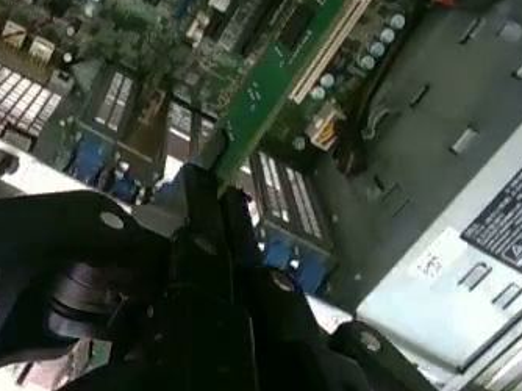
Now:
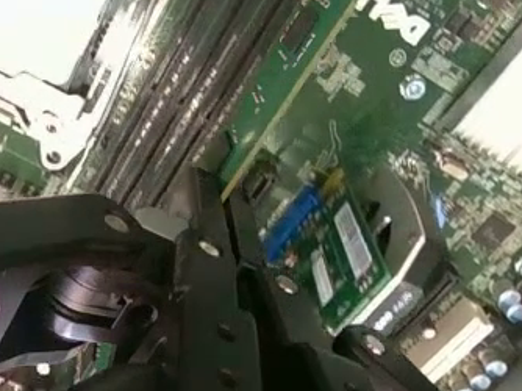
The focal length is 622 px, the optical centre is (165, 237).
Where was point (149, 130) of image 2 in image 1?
out of view
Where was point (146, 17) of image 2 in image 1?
out of view
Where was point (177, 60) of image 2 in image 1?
out of view
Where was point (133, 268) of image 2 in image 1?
on the gripper
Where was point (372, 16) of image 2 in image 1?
out of view
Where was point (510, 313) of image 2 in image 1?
out of view
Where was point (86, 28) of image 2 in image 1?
out of view
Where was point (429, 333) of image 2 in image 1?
out of view
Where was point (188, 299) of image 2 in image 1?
on the gripper
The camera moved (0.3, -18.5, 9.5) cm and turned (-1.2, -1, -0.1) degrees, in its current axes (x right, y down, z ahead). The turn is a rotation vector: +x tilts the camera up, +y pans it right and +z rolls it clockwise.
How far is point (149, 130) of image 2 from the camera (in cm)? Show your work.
Match in image 1: out of view, so can't triangulate
Estimated depth ≈ 21.4 cm
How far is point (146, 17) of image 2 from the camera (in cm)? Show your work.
Match in image 1: out of view, so can't triangulate
Estimated depth ≈ 19.3 cm
